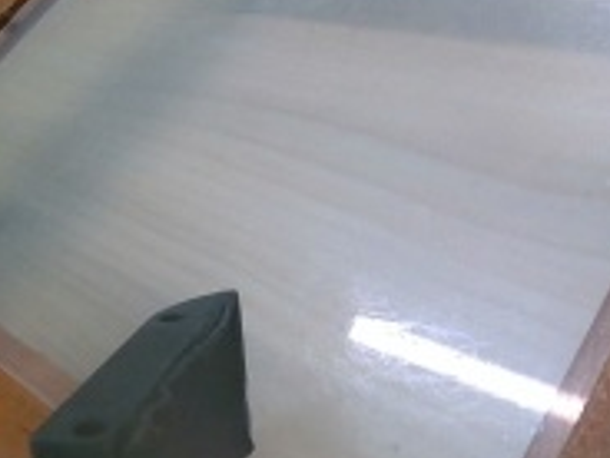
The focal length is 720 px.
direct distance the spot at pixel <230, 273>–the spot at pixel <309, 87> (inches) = 3
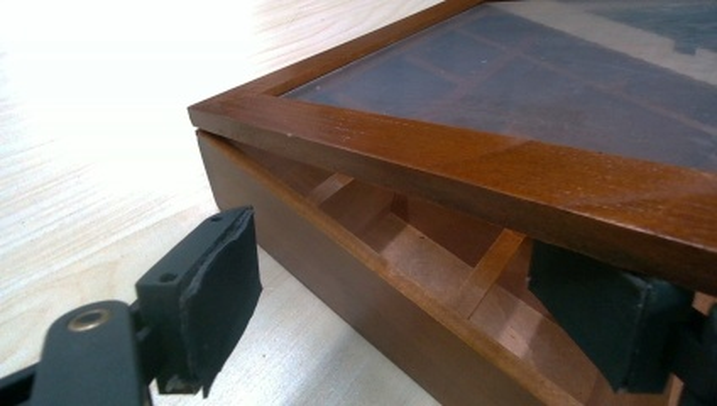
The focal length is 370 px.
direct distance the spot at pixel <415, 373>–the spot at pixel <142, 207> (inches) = 6
